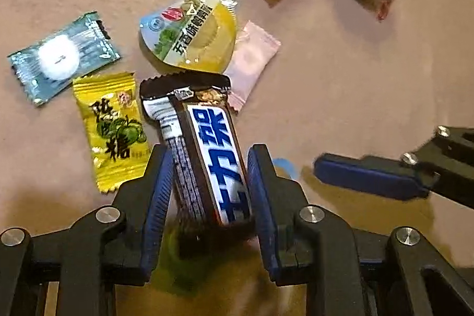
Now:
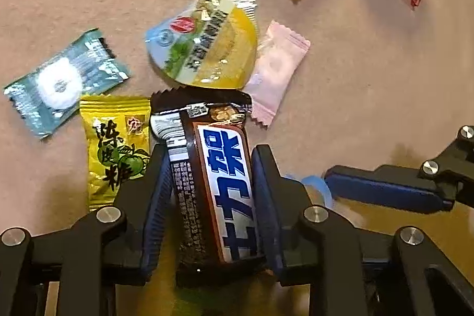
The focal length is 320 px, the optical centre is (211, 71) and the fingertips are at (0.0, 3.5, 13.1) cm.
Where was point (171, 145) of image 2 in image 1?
[164, 125]
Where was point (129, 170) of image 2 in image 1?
[126, 139]
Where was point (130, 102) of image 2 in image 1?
[123, 80]
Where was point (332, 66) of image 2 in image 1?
[301, 63]
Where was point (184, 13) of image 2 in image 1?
[174, 5]
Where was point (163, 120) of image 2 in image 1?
[155, 103]
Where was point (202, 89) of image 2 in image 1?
[187, 72]
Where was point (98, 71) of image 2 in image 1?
[95, 48]
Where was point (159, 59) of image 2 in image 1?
[149, 43]
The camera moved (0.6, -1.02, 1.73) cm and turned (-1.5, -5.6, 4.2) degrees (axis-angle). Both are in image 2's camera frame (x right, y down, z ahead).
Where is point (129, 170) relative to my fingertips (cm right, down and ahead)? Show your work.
Same point in image 1: (126, 139)
Lens distortion: small
Corrected for the turn = (126, 139) rotated by (1.5, 5.6, -4.2) degrees = (164, 134)
Parallax in y = 134 − 170 = -36 px
Pixels from centre = 134 − 71 = 63 px
Depth = (focal length × move down − pixels from centre × move ahead) ÷ parallax = (320 × (-1.02) − 63 × 1.73) ÷ (-36) = (-326.4 − 108.99) ÷ (-36) = -435.39 ÷ (-36) = 12.1 cm
Right of the camera ≈ -3.3 cm
Down from the camera ≈ 4.0 cm
Offset = (right, down, depth) − fingertips = (-3.3, 4.0, 12.1) − (0.0, 3.5, 13.1) = (-3.3, 0.5, -1.0) cm
Between the fingers? maybe
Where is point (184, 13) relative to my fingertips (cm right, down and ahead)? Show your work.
Same point in image 1: (174, 5)
Lens distortion: small
Corrected for the turn = (174, 5) rotated by (1.5, 5.6, -4.2) degrees = (200, -2)
Parallax in x = 200 − 184 = 16 px
Pixels from centre = 200 − 211 = -11 px
Depth = (focal length × move right − pixels from centre × move ahead) ÷ parallax = (320 × 0.6 − (-11) × 1.73) ÷ 16 = (192 − (-19.03)) ÷ 16 = 211.03 ÷ 16 = 13.2 cm
Right of the camera = (x − centre x) × depth ÷ focal length = (184 − 211) × 13.2 ÷ 320 = -1.1 cm
Down from the camera = (y − centre y) × depth ÷ focal length = (13 − 71) × 13.2 ÷ 320 = -2.4 cm
Offset = (right, down, depth) − fingertips = (-1.1, -2.4, 13.2) − (0.0, 3.5, 13.1) = (-1.1, -5.9, 0.1) cm
Between the fingers? no
